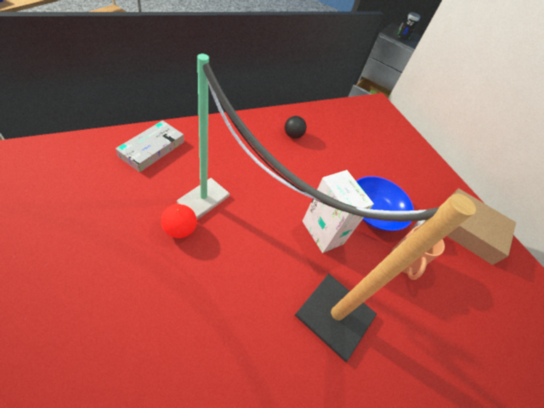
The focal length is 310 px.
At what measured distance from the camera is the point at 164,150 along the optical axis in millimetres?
800

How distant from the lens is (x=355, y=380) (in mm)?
577

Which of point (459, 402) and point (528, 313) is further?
point (528, 313)

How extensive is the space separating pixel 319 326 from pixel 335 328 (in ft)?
0.11

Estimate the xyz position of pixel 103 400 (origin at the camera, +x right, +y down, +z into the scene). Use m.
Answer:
(-0.270, 0.315, 0.495)

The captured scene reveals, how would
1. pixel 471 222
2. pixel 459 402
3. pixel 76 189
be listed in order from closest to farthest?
pixel 459 402
pixel 76 189
pixel 471 222

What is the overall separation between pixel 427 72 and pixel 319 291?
2.864 ft

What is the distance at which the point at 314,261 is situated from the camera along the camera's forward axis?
708mm

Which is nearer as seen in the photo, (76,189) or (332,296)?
(332,296)

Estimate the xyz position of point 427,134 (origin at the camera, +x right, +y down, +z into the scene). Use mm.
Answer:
(562, -251, 1119)

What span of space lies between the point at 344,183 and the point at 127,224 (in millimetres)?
477

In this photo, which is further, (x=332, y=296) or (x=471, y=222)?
(x=471, y=222)

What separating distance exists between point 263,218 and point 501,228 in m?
0.62

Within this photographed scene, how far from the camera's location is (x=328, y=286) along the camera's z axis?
2.172 feet

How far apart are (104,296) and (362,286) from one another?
18.69 inches

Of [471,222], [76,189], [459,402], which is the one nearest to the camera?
[459,402]

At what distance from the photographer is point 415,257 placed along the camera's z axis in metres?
0.39

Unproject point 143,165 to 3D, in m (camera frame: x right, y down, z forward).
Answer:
(-0.318, -0.096, 0.763)

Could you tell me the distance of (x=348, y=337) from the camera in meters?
0.60

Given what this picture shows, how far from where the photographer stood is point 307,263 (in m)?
0.70

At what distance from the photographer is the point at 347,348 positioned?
0.59 meters

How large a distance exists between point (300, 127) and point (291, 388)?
2.123 feet

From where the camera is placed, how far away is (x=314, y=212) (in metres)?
0.70
